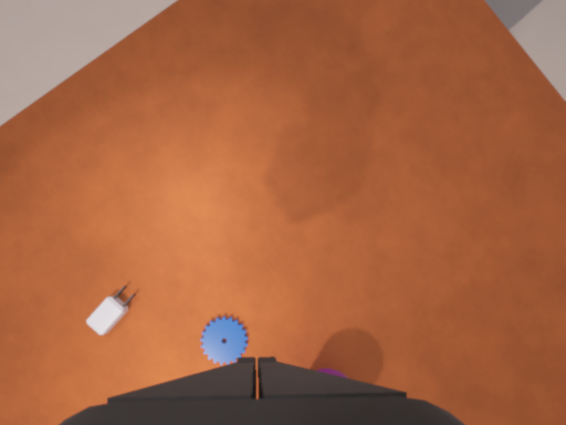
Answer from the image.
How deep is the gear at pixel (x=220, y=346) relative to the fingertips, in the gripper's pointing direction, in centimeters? 19.6
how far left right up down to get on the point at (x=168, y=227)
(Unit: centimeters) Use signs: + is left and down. 9.6, -8.4
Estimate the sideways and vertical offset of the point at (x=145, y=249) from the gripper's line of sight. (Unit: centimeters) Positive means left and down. 12.1, -5.9
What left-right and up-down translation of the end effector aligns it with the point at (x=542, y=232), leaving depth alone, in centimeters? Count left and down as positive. -32.7, -7.9
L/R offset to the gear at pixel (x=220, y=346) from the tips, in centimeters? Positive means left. 3.7
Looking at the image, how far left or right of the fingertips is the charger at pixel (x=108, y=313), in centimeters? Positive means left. 15.0
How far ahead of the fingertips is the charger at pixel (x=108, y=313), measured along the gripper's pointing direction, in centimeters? 18.3
